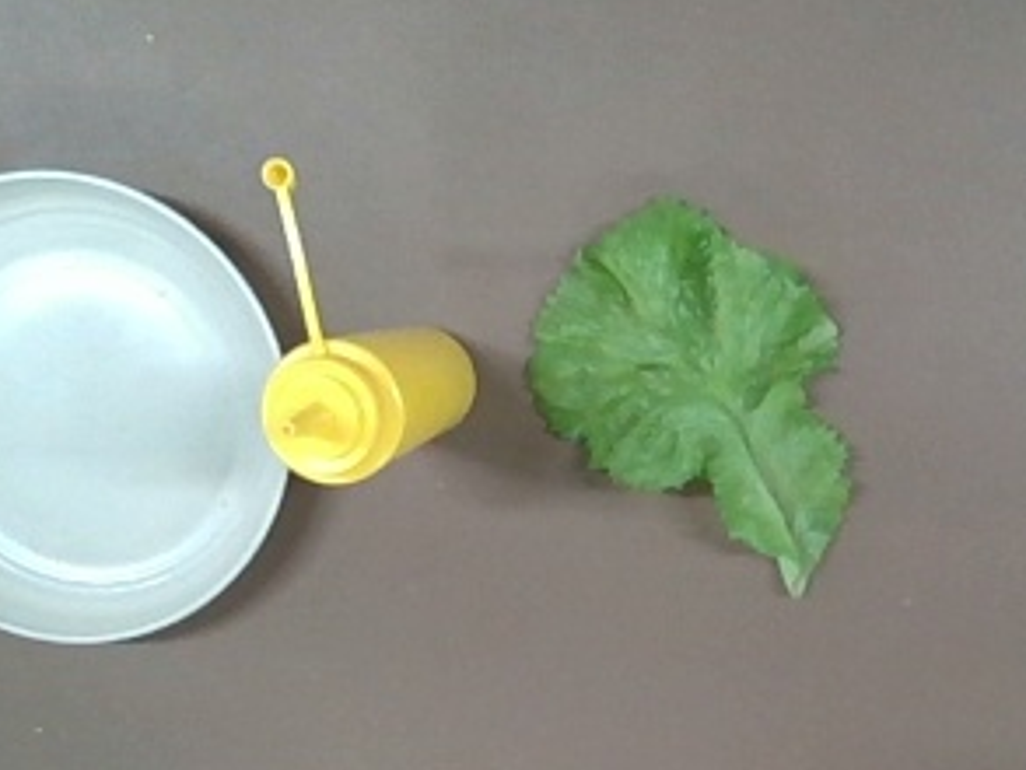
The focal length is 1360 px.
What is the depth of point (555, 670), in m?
0.601
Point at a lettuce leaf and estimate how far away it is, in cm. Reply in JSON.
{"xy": [684, 341], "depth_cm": 56.0}
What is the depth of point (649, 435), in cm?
56.2
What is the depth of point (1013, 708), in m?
0.594
